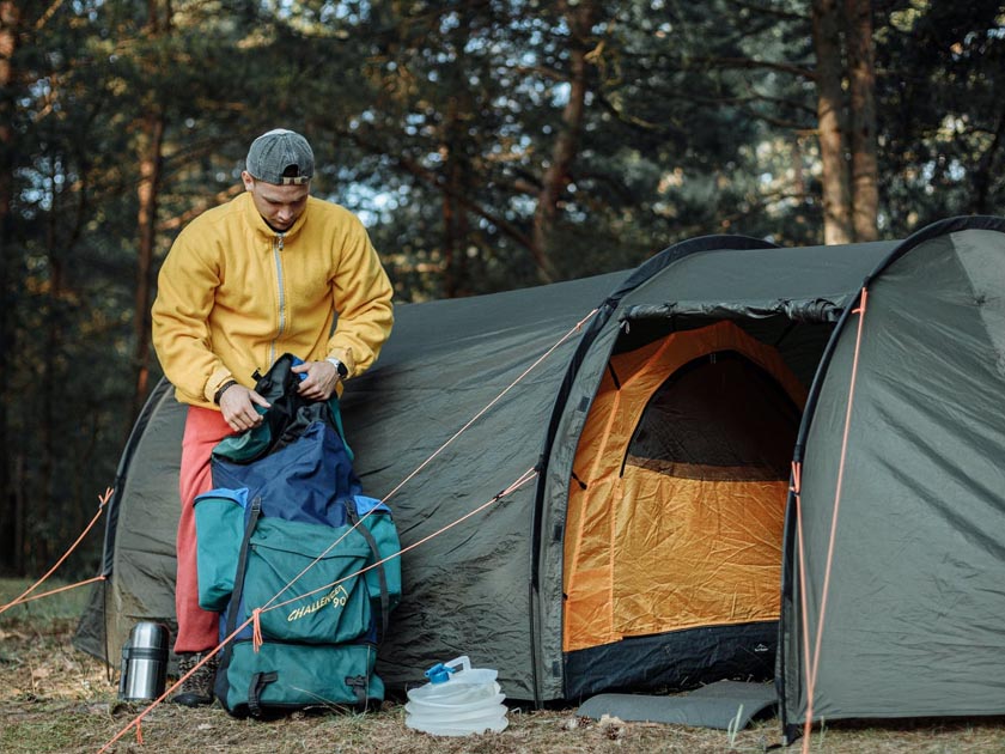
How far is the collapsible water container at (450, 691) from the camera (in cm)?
413.3
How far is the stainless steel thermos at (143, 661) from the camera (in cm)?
454.7
